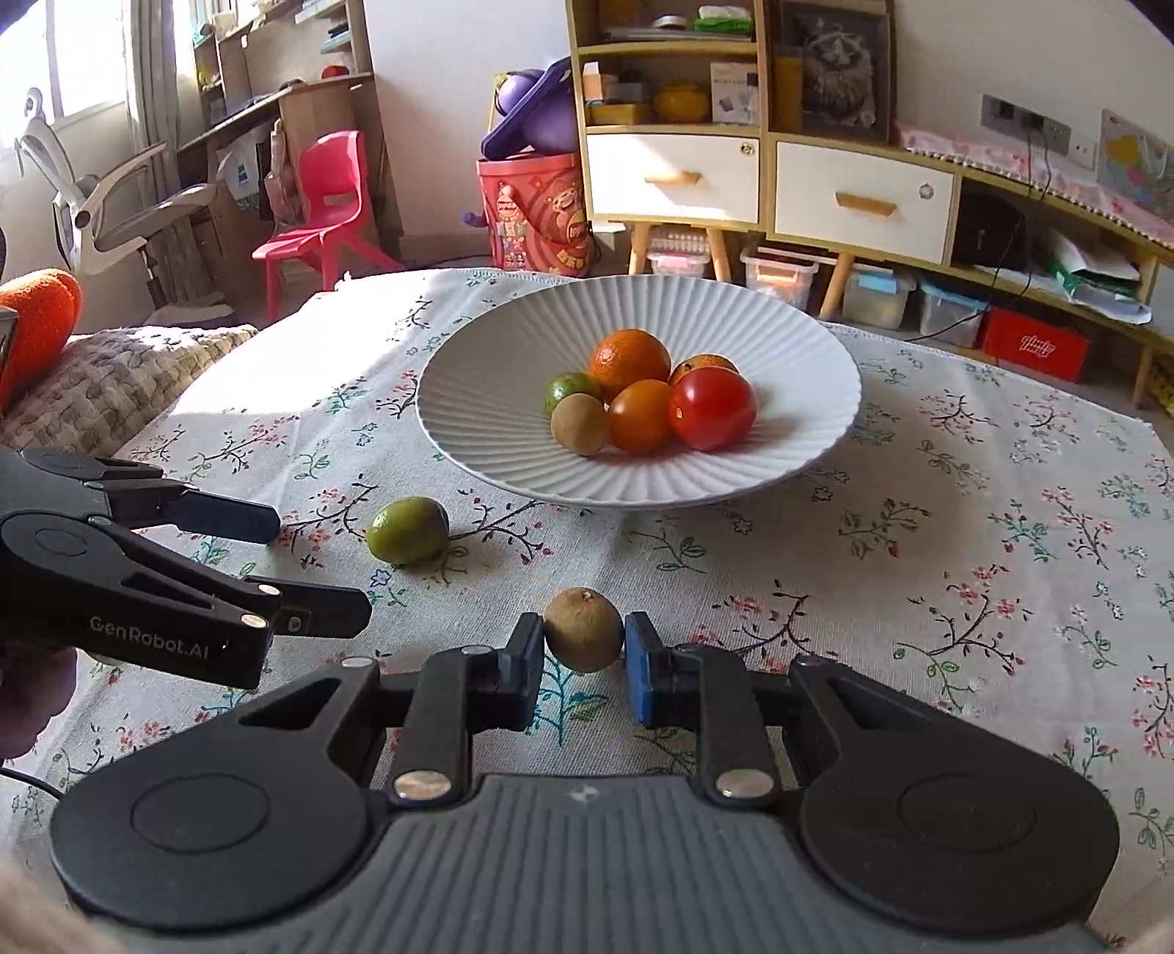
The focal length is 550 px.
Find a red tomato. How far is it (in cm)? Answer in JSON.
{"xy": [711, 408], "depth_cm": 21.4}
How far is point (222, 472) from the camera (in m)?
0.279
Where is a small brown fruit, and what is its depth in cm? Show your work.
Location: (582, 632)
Edge pixels: (578, 587), (589, 673)
Size in the image = sqrt((589 - 578)^2 + (673 - 587)^2) = 87 px
True size: about 2.2 cm
Depth = focal length * true size / size in the image = 550 * 2.2 / 87 = 13.9 cm
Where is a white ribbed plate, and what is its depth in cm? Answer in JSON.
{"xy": [477, 456], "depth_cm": 21.5}
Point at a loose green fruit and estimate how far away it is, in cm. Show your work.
Location: (406, 529)
Edge pixels: (399, 500), (416, 564)
Size in the image = sqrt((416 - 399)^2 + (564 - 500)^2) = 66 px
True size: about 2.6 cm
Depth = focal length * true size / size in the image = 550 * 2.6 / 66 = 21.7 cm
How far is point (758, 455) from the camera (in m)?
0.210
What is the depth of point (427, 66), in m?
1.166
